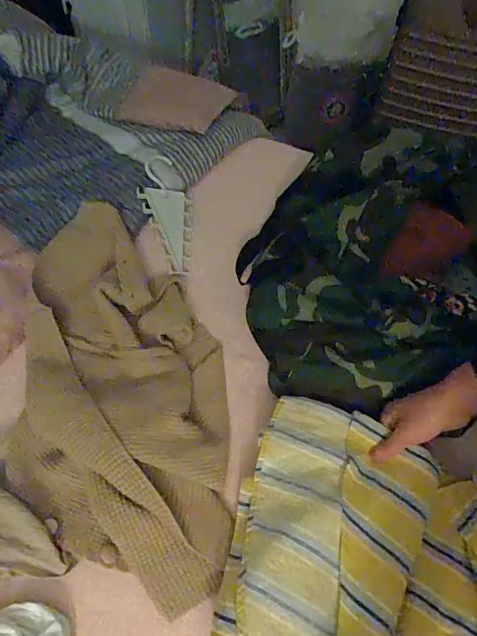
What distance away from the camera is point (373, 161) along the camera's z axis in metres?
0.704

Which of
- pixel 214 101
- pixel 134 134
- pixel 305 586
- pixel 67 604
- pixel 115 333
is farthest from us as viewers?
pixel 214 101

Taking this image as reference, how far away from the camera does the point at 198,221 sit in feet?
2.469

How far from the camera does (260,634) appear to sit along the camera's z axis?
0.399 meters

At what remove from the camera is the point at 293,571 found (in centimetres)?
42.8

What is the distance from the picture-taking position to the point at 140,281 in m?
0.670

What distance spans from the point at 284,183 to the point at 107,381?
0.548 metres

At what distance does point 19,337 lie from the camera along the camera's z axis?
605mm

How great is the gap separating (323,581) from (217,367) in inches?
11.65

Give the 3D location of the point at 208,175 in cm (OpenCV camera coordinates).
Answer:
(-5.9, -27.9, 83.5)

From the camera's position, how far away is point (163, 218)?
72.2 cm

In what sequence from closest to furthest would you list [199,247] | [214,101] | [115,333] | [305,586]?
[305,586]
[115,333]
[199,247]
[214,101]

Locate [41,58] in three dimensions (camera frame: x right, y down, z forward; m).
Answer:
(-0.356, -0.469, 0.771)

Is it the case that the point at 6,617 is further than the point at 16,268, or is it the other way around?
the point at 16,268

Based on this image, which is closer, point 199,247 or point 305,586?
point 305,586

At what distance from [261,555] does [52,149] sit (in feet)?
2.472

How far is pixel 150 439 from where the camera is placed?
51.9cm

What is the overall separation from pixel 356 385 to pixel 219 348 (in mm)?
205

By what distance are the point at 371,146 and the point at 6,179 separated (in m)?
0.628

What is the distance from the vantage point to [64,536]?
19.30 inches

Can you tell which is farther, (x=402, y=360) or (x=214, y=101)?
(x=214, y=101)

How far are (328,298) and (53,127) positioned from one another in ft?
2.064

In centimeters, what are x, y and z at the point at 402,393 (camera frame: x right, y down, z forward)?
(20.1, 9.3, 52.1)
